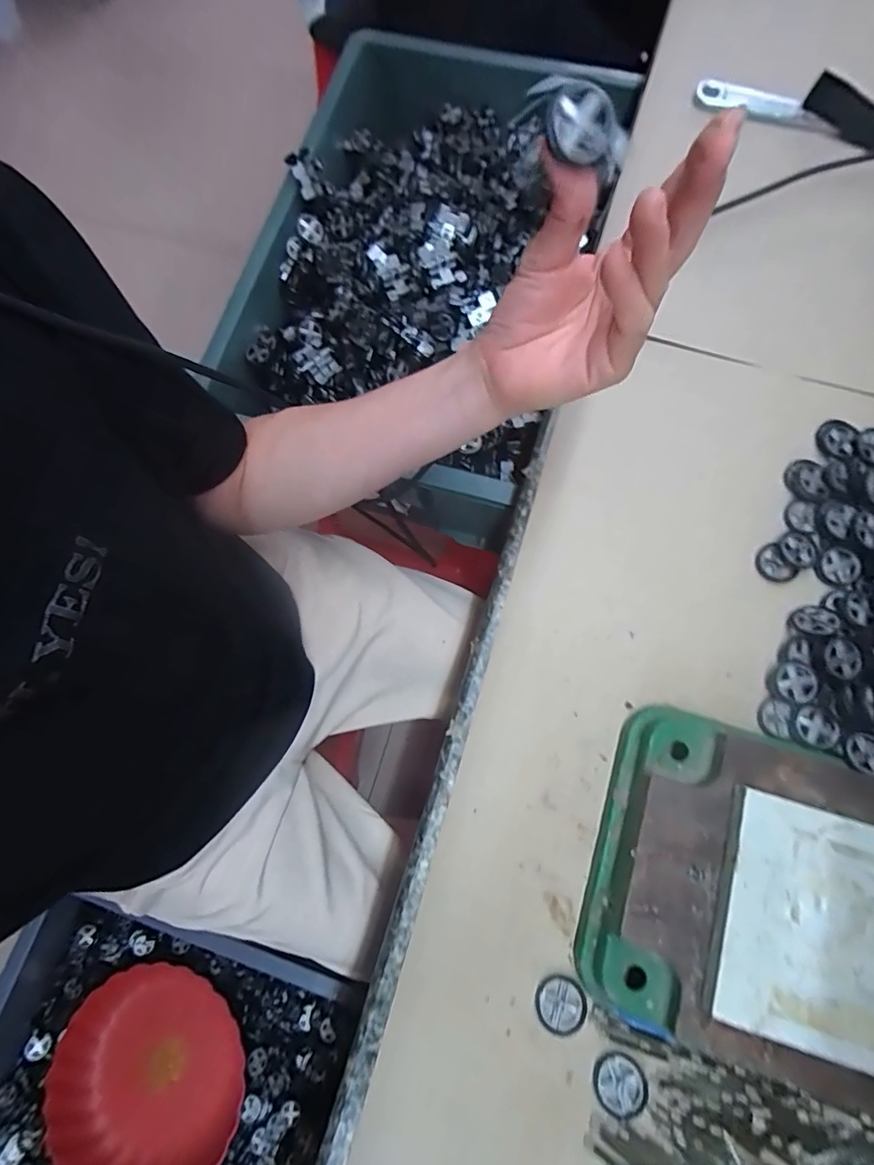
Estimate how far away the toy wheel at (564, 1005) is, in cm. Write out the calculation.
Edge pixels: (560, 974), (560, 1037)
Real size: about 3.5 cm
Size in the image = 1037 - 974 = 63 px
Focal length: about 520 px
Distance = focal length * real size / size in the image = 520 * 3.5 / 63 = 28.9 cm
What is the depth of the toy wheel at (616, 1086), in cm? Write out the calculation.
Edge pixels: (619, 1051), (619, 1121)
Real size: about 3.7 cm
Size in the image = 1121 - 1051 = 70 px
Distance = focal length * real size / size in the image = 520 * 3.7 / 70 = 27.5 cm
